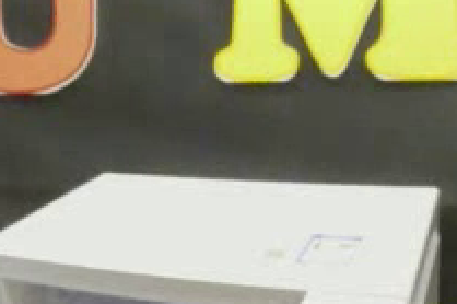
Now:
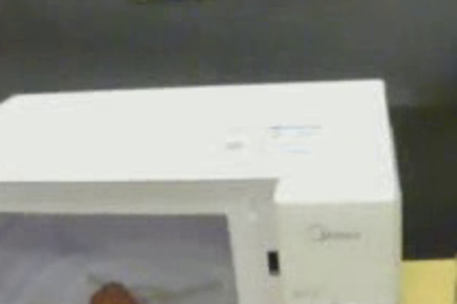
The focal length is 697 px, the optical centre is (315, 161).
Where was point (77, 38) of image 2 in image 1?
[170, 118]
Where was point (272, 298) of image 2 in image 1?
out of view
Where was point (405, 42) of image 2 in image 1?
out of view
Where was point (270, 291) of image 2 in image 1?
out of view
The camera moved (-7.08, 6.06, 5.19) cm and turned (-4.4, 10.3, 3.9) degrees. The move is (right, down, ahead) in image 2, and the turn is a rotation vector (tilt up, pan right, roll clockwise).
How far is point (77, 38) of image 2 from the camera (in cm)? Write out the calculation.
Match in image 1: (170, 118)
Lens distortion: too large to triangulate
Depth ≈ 83.7 cm
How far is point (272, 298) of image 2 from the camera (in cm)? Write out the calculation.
Match in image 1: out of view, so can't triangulate
Depth ≈ 49.7 cm
